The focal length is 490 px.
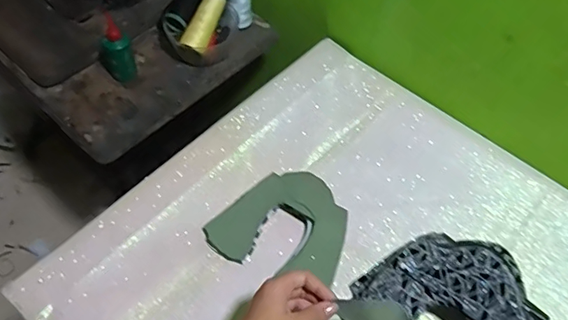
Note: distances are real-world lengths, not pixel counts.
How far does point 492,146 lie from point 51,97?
0.684m

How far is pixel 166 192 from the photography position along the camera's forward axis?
2.188 feet

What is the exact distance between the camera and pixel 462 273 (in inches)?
21.12

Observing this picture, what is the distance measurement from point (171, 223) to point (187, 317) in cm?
12.3

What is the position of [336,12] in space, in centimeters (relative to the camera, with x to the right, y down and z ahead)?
(8.6, -24.2, 80.1)

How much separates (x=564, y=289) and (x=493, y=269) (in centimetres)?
17.1

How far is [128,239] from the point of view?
63.0cm

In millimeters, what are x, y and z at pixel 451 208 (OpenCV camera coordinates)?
(229, 66, 682)

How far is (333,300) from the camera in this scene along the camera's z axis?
489 mm

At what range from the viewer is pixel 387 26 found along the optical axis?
2.488ft

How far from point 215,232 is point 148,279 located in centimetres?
10.1

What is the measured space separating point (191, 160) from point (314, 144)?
0.601 ft

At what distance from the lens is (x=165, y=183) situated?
67.4 centimetres

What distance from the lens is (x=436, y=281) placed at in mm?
545

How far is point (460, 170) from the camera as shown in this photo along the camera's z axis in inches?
28.06

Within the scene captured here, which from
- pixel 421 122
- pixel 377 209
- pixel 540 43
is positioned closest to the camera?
pixel 540 43

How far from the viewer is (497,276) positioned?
1.718ft

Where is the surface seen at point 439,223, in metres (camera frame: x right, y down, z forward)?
(0.209, 0.084, 0.669)

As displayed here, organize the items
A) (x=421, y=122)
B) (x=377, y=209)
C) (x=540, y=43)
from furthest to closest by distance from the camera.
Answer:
(x=421, y=122) > (x=377, y=209) > (x=540, y=43)

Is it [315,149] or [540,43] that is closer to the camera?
[540,43]

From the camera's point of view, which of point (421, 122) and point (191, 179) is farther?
point (421, 122)

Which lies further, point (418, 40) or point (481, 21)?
point (418, 40)

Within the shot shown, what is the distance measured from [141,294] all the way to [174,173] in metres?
0.169
